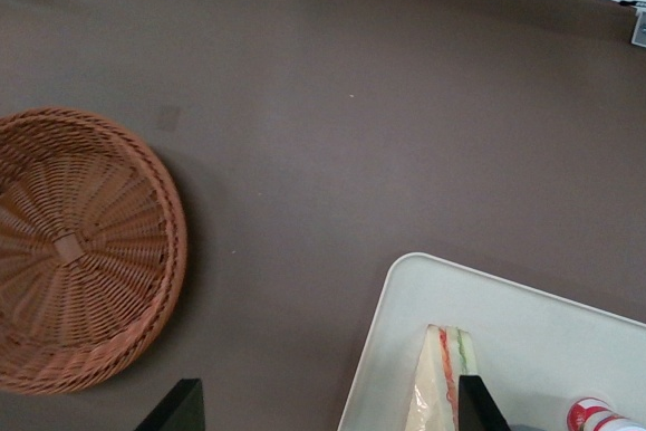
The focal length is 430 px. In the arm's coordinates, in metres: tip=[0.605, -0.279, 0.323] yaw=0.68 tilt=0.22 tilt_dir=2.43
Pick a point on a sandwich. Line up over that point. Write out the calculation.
Sandwich: at (439, 408)
Going straight down, the gripper lands at: (360, 285)
Error right in the picture ≈ 0.077 m
Error up in the picture ≈ -0.113 m
Picture right, in the arm's axes = (cos(yaw), sin(yaw)) = (cos(0.68), sin(0.68)) = (0.778, 0.629)
Picture up, in the arm's axes = (-sin(yaw), cos(yaw)) = (-0.629, 0.778)
Move = error right × picture right + error up × picture up = 0.077 × (0.778, 0.629) + (-0.113) × (-0.629, 0.778) = (0.131, -0.039) m
Goal = tip + move = (0.605, -0.279) + (0.131, -0.039) = (0.736, -0.318) m
Length of the move = √(0.131² + (-0.039)²) = 0.137 m
Lined up already (within 0.02 m)? 0.137 ≥ 0.02, so no
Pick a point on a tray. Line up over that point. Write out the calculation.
Tray: at (558, 328)
Going straight down, the gripper lands at: (360, 285)
Error right in the picture ≈ 0.215 m
Error up in the picture ≈ -0.049 m
Picture right, in the arm's axes = (cos(yaw), sin(yaw)) = (cos(0.68), sin(0.68)) = (0.778, 0.629)
Picture up, in the arm's axes = (-sin(yaw), cos(yaw)) = (-0.629, 0.778)
Move = error right × picture right + error up × picture up = 0.215 × (0.778, 0.629) + (-0.049) × (-0.629, 0.778) = (0.198, 0.097) m
Goal = tip + move = (0.605, -0.279) + (0.198, 0.097) = (0.803, -0.182) m
Length of the move = √(0.198² + 0.097²) = 0.220 m
Lined up already (within 0.02 m)? 0.220 ≥ 0.02, so no
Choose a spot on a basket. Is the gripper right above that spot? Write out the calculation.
Basket: at (79, 252)
Going straight down, the gripper lands at: (360, 285)
Error right in the picture ≈ -0.313 m
Error up in the picture ≈ 0.039 m
Picture right, in the arm's axes = (cos(yaw), sin(yaw)) = (cos(0.68), sin(0.68)) = (0.778, 0.629)
Picture up, in the arm's axes = (-sin(yaw), cos(yaw)) = (-0.629, 0.778)
Move = error right × picture right + error up × picture up = -0.313 × (0.778, 0.629) + 0.039 × (-0.629, 0.778) = (-0.268, -0.167) m
Goal = tip + move = (0.605, -0.279) + (-0.268, -0.167) = (0.337, -0.446) m
Length of the move = √((-0.268)² + (-0.167)²) = 0.316 m
Lined up (within 0.02 m)? 0.316 ≥ 0.02, so no
